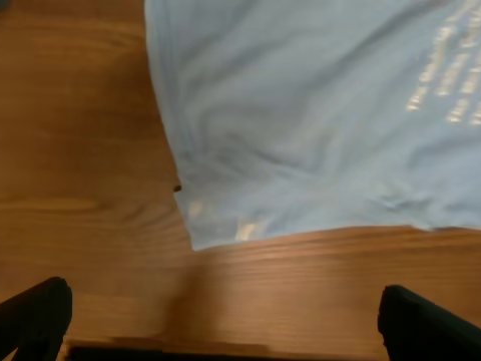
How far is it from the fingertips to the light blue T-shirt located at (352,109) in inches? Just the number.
9.3
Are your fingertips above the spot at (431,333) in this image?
yes
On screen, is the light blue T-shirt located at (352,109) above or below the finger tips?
above
